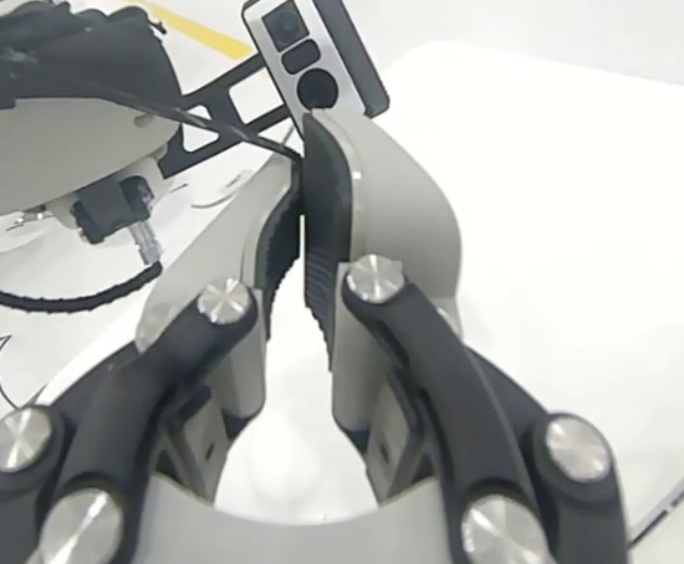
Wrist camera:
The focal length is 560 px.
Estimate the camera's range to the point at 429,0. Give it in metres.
1.940 metres

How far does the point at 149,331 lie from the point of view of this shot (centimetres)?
8.5 centimetres

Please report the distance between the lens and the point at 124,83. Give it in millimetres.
122 millimetres

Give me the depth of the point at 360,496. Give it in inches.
14.9 inches

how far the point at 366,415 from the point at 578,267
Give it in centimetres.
33.6 centimetres

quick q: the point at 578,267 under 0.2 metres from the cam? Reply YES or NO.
NO

